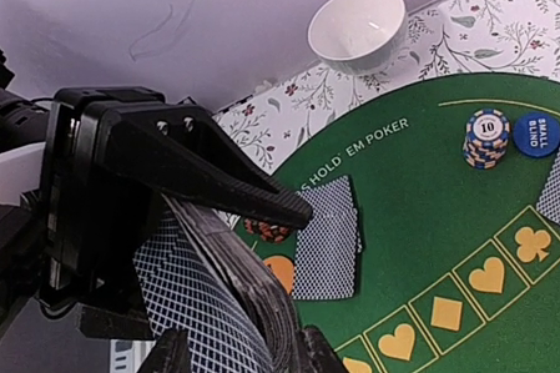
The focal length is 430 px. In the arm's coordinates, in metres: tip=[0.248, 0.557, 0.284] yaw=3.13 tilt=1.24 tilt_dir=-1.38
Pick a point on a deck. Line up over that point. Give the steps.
Deck: at (208, 317)
Spot straight below the gripper: (272, 354)
Gap right in the image ≈ -0.020 m
Gap up in the image ≈ 0.014 m
Image right, in the arm's axes = (cos(yaw), sin(yaw)) = (cos(3.13), sin(3.13)) = (-1.000, 0.012)
Image up, in the arm's axes = (-sin(yaw), cos(yaw)) = (-0.012, -1.000)
Move = gap right × image right + gap up × image up = -0.020 × (-1.000, 0.012) + 0.014 × (-0.012, -1.000) = (0.020, -0.014) m
Goal = tip + move = (0.248, 0.557) + (0.020, -0.014) = (0.268, 0.543) m
Length of the move = √(0.020² + (-0.014)²) = 0.024 m
Lined up to begin with (within 0.02 m)? 0.024 ≥ 0.02, so no
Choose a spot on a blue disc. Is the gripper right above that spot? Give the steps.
Blue disc: at (538, 135)
Spot straight below the gripper: (272, 354)
Gap right in the image ≈ 0.165 m
Gap up in the image ≈ 0.180 m
Image right, in the arm's axes = (cos(yaw), sin(yaw)) = (cos(3.13), sin(3.13)) = (-1.000, 0.012)
Image up, in the arm's axes = (-sin(yaw), cos(yaw)) = (-0.012, -1.000)
Move = gap right × image right + gap up × image up = 0.165 × (-1.000, 0.012) + 0.180 × (-0.012, -1.000) = (-0.167, -0.178) m
Goal = tip + move = (0.248, 0.557) + (-0.167, -0.178) = (0.081, 0.379) m
Length of the move = √((-0.167)² + (-0.178)²) = 0.244 m
Lined up (within 0.02 m)? 0.244 ≥ 0.02, so no
